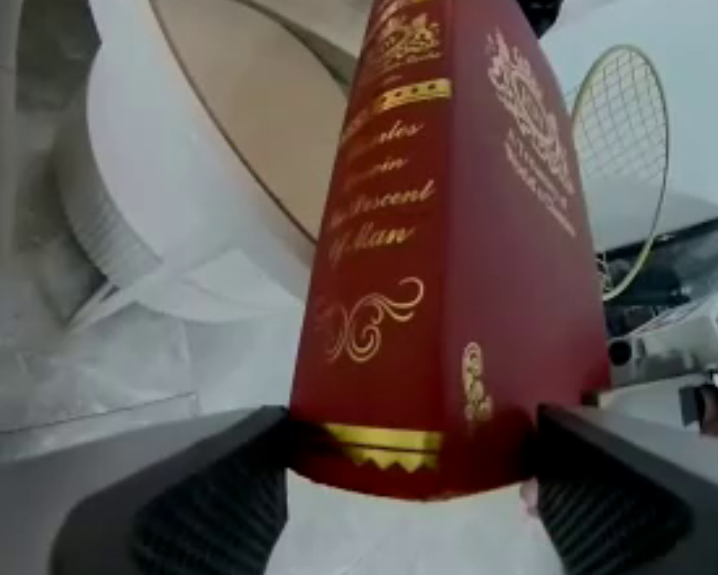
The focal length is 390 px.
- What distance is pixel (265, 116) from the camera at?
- 50.5cm
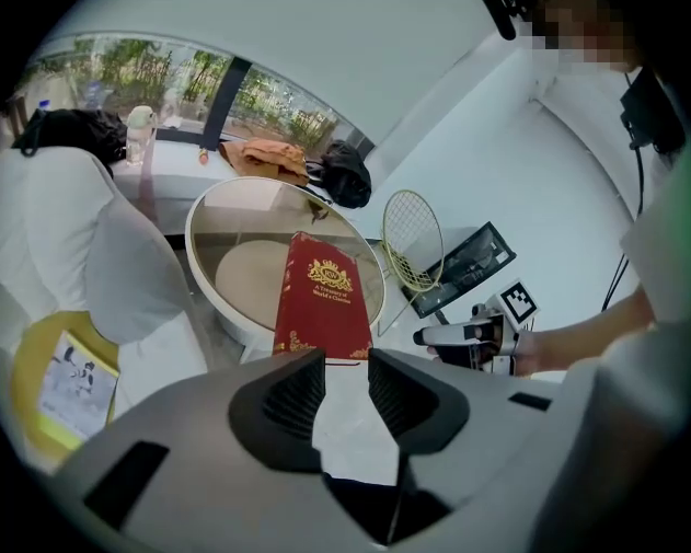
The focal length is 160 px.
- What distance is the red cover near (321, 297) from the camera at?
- 29.2cm
